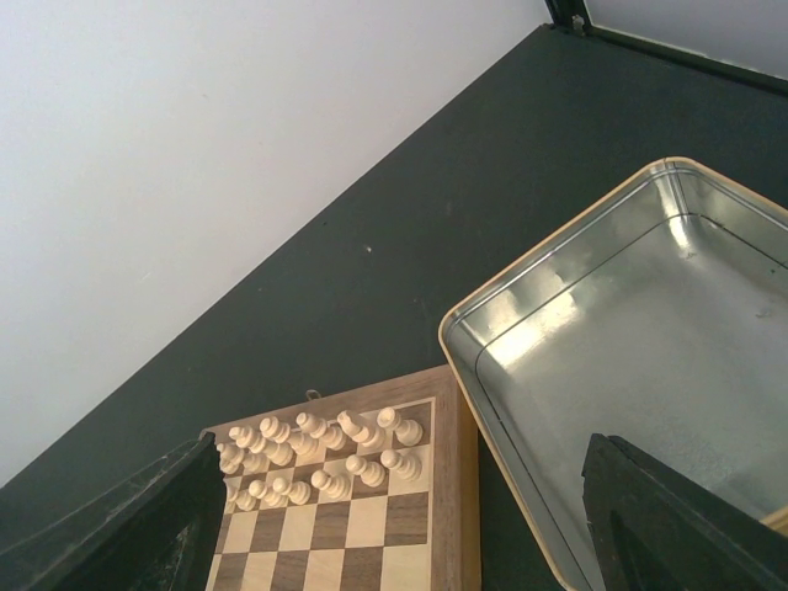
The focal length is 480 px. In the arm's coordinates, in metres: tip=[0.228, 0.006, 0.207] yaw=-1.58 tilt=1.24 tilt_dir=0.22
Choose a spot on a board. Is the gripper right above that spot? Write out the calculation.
Board: at (400, 534)
Where the gripper would land: below the picture
Gap right in the picture ≈ -0.119 m
Gap up in the picture ≈ 0.042 m
Picture right, in the arm's axes = (cos(yaw), sin(yaw)) = (cos(-1.58), sin(-1.58)) = (-0.009, -1.000)
Picture up, in the arm's axes = (-sin(yaw), cos(yaw)) = (1.000, -0.009)
Move = gap right × picture right + gap up × picture up = -0.119 × (-0.009, -1.000) + 0.042 × (1.000, -0.009) = (0.043, 0.119) m
Target = tip + move = (0.228, 0.006) + (0.043, 0.119) = (0.271, 0.125) m
Length of the move = √(0.043² + 0.119²) = 0.127 m
Lined up (within 0.02 m)? 0.127 ≥ 0.02, so no
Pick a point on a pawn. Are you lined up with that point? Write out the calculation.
Pawn: at (367, 470)
Where the gripper would land: below the picture
Gap right in the picture ≈ -0.140 m
Gap up in the picture ≈ 0.082 m
Picture right, in the arm's axes = (cos(yaw), sin(yaw)) = (cos(-1.58), sin(-1.58)) = (-0.009, -1.000)
Picture up, in the arm's axes = (-sin(yaw), cos(yaw)) = (1.000, -0.009)
Move = gap right × picture right + gap up × picture up = -0.140 × (-0.009, -1.000) + 0.082 × (1.000, -0.009) = (0.083, 0.139) m
Target = tip + move = (0.228, 0.006) + (0.083, 0.139) = (0.311, 0.145) m
Length of the move = √(0.083² + 0.139²) = 0.162 m
Lined up (within 0.02 m)? 0.162 ≥ 0.02, so no
